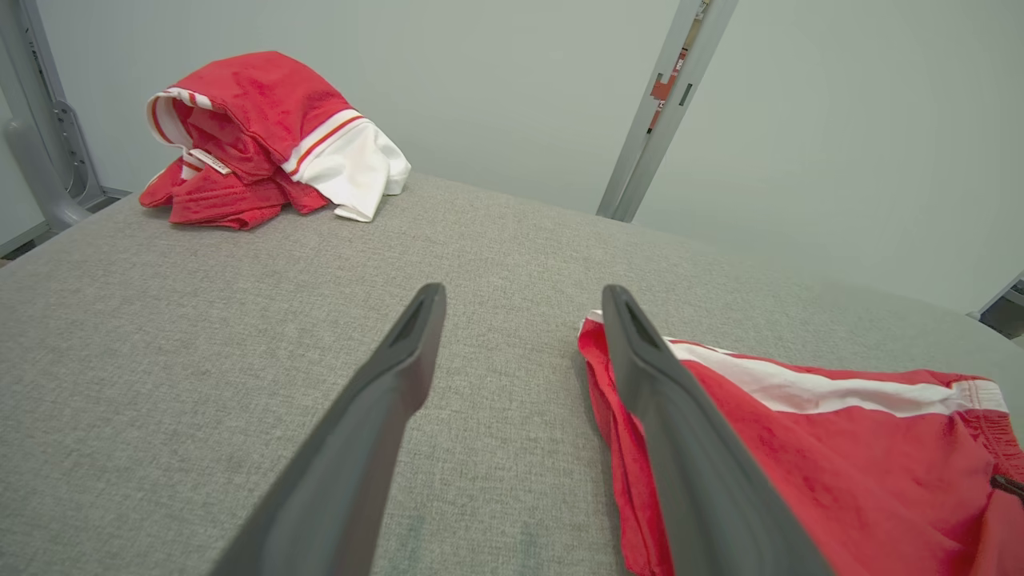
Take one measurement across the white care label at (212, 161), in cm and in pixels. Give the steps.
Real size ≈ 2.9 cm
Opposite edges: (192, 149), (230, 173)
Size in pixels = √((230 − 192)² + (173 − 149)²) = 45 px
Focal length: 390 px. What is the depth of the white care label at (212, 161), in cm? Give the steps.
Depth = focal length × real size ÷ size in pixels = 390 × 2.9 ÷ 45 = 25.1 cm
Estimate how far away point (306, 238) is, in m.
0.286
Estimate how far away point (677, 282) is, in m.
0.352
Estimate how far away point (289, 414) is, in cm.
18.3
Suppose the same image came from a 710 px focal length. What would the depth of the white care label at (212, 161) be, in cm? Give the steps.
Depth = focal length × real size ÷ size in pixels = 710 × 2.9 ÷ 45 = 45.8 cm
